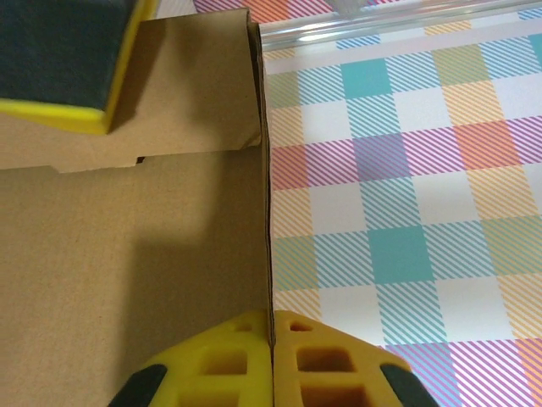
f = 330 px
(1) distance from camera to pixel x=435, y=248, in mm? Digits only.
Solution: 522
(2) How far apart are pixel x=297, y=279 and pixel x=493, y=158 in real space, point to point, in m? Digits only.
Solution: 0.388
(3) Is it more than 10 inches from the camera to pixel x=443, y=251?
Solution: Yes.
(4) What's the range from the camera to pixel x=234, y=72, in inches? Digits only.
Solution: 5.0
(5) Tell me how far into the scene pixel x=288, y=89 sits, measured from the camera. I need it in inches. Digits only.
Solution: 26.4
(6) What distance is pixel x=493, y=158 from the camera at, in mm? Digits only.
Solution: 558
